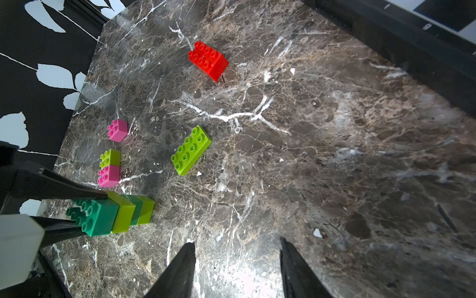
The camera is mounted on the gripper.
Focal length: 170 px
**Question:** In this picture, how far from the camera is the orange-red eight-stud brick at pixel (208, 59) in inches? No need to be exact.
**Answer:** 9 inches

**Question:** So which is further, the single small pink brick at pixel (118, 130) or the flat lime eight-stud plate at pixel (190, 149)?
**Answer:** the single small pink brick

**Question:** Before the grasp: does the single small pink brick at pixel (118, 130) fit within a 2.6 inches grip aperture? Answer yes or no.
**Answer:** yes

